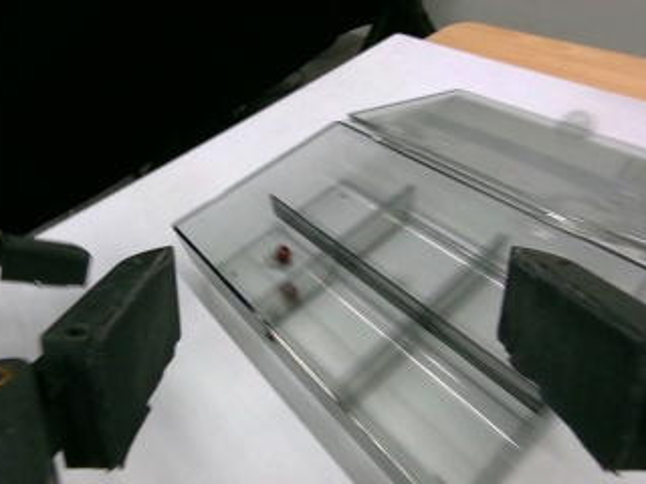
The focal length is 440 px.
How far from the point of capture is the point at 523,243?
8.49 inches

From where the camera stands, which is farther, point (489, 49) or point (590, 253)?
point (489, 49)

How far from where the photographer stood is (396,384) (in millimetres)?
200

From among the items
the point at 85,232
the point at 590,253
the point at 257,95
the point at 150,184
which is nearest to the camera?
the point at 590,253

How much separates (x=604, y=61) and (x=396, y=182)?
0.886 feet

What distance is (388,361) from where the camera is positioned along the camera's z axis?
0.21m

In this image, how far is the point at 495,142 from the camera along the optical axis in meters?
0.29

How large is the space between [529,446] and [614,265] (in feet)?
0.27

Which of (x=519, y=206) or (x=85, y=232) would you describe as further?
(x=85, y=232)

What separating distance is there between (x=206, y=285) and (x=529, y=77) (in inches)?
11.77

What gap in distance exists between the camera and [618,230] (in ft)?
0.62

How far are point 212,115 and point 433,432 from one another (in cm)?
141.1

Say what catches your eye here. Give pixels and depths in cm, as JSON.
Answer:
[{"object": "box", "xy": [398, 333], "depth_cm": 21.7}]

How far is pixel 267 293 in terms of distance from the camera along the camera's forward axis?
0.24m

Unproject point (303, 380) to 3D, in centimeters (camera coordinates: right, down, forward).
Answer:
(-0.9, 6.1, 19.4)

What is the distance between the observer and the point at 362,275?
0.772ft

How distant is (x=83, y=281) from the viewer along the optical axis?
235 millimetres

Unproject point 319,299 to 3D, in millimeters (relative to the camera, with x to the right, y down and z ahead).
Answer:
(-2, 31, 236)
